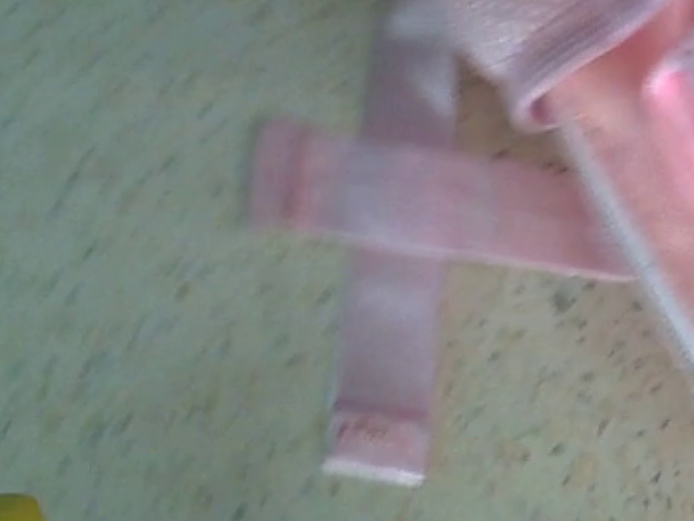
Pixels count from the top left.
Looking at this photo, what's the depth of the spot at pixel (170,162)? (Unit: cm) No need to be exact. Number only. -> 20
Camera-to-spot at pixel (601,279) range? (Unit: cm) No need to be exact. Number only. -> 20
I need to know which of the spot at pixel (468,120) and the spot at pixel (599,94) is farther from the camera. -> spot at pixel (468,120)
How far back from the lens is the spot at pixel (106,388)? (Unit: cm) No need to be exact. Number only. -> 20
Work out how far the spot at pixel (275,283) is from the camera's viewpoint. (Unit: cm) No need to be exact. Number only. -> 20
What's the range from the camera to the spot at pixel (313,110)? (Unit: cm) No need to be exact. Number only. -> 20
